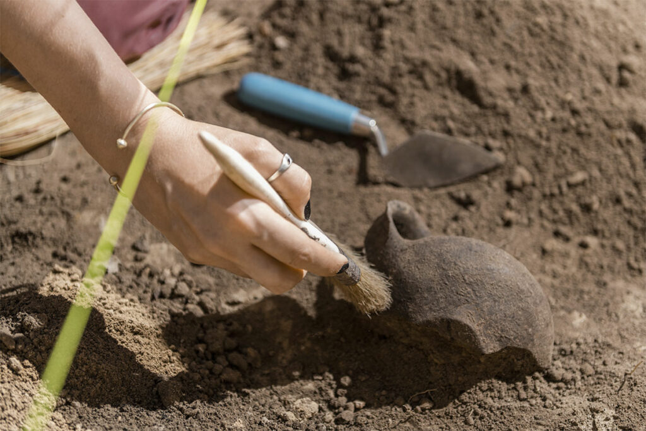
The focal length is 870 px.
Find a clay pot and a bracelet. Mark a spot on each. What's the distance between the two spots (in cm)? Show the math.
Clay pot: pixel (460, 287), depth ~ 57.8 cm
Bracelet: pixel (130, 126), depth ~ 52.9 cm
Offset in the image plane ~ 23.1 cm
Depth offset = 57.8 - 52.9 = 4.9 cm
Total distance = sqrt(offset in the image plane**2 + depth offset**2) = sqrt(23.1**2 + 4.9**2) = 23.6 cm
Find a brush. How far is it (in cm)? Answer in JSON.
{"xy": [356, 266], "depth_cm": 57.0}
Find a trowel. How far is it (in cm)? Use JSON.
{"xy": [348, 118], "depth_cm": 77.2}
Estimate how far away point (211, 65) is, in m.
0.85
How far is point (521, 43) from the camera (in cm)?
79.4
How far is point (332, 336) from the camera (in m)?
0.64
